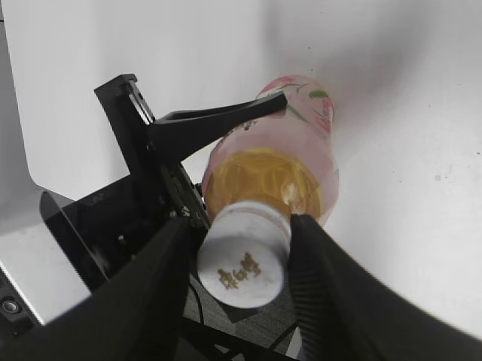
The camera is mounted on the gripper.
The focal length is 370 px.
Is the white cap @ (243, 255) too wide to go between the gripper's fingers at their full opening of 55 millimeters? no
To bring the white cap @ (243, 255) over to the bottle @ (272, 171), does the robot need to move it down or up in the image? up
